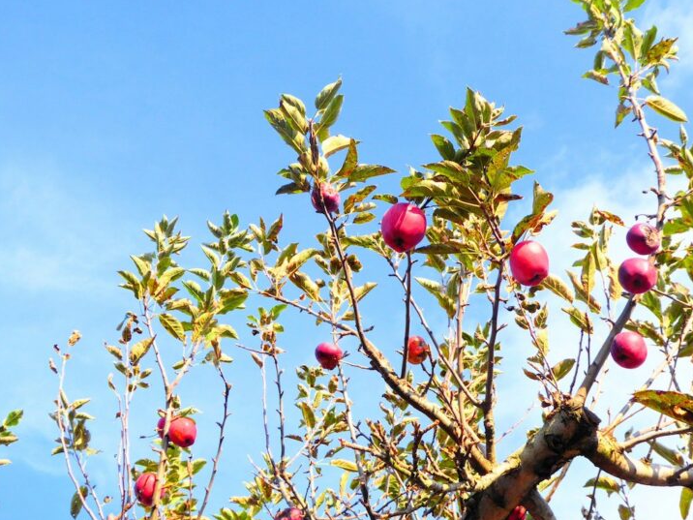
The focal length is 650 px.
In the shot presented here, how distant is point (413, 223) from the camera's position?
2.73m

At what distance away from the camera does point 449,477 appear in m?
3.56

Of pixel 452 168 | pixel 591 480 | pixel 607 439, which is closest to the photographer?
pixel 452 168

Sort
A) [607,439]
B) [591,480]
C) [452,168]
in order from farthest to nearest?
[591,480]
[607,439]
[452,168]

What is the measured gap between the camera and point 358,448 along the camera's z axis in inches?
120

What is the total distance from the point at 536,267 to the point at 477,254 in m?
0.26

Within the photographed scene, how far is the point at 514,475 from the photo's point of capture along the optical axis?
9.38ft

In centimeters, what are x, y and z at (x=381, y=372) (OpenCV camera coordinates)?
(16, 52, 300)

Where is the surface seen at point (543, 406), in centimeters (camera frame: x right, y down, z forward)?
(90, 67, 293)

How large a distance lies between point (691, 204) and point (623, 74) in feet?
3.13

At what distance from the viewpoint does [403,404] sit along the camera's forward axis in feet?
14.5

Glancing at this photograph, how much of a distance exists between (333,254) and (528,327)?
4.18ft

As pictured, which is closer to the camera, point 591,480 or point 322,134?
point 322,134

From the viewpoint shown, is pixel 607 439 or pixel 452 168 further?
pixel 607 439

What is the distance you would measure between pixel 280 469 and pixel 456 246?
188 cm

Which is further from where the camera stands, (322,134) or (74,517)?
(74,517)

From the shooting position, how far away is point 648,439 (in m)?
2.98

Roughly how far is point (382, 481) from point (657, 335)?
2.21 m

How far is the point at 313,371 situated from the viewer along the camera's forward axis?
519 centimetres

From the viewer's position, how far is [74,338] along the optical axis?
3.67 metres

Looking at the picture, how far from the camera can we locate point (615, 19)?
156 inches

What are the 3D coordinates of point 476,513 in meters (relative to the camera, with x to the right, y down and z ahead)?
(0.60, 1.17, 2.95)

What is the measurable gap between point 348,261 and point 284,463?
125 cm
